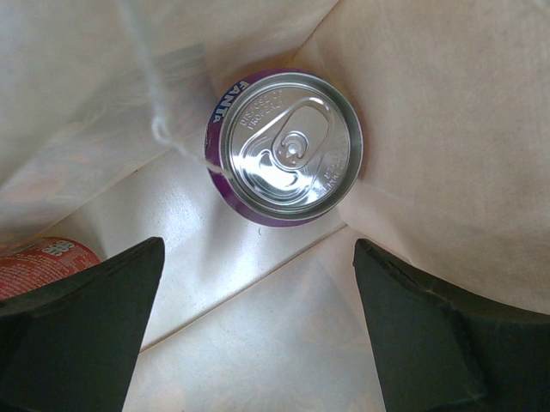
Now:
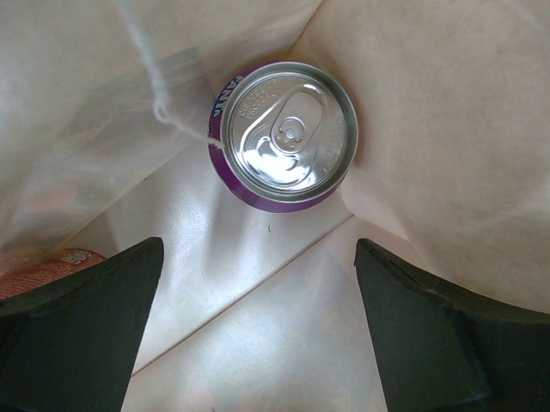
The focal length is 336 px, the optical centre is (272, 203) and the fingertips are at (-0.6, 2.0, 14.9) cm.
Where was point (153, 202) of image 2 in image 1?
[142, 195]
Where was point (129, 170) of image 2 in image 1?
[119, 162]
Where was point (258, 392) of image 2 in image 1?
[230, 398]
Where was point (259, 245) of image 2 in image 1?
[247, 248]
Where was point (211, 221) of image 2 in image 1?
[201, 220]
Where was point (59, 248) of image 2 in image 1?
[38, 236]
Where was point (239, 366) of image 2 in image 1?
[215, 370]
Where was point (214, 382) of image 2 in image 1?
[188, 384]
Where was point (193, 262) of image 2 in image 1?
[179, 259]
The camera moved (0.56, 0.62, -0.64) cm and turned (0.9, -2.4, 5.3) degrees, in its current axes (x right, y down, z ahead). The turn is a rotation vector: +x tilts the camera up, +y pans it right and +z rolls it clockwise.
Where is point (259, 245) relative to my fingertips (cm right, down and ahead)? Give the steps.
In image 1: (247, 248)
Lens distortion: small, but the point shifts too little to triangulate reliably
Depth by eye ≈ 24.4 cm
Right of the camera = (x − centre x) × depth ÷ focal length = (259 − 272) × 24.4 ÷ 336 = -0.9 cm
Down from the camera = (y − centre y) × depth ÷ focal length = (245 − 203) × 24.4 ÷ 336 = 3.0 cm
Offset = (right, down, depth) − fingertips = (-0.9, 3.0, 24.4) − (-0.6, 2.0, 14.9) = (-0.3, 1.0, 9.5) cm
Between the fingers? no
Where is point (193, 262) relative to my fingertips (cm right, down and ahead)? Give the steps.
In image 1: (179, 259)
Lens distortion: small
Corrected for the turn = (179, 259) rotated by (-0.9, 2.4, -5.3) degrees = (199, 271)
Parallax in y = 271 − 262 = 9 px, too small to triangulate
Depth by eye ≈ 23.8 cm
Right of the camera = (x − centre x) × depth ÷ focal length = (193 − 272) × 23.8 ÷ 336 = -5.6 cm
Down from the camera = (y − centre y) × depth ÷ focal length = (262 − 203) × 23.8 ÷ 336 = 4.2 cm
Offset = (right, down, depth) − fingertips = (-5.6, 4.2, 23.8) − (-0.6, 2.0, 14.9) = (-5.0, 2.2, 8.9) cm
Between the fingers? no
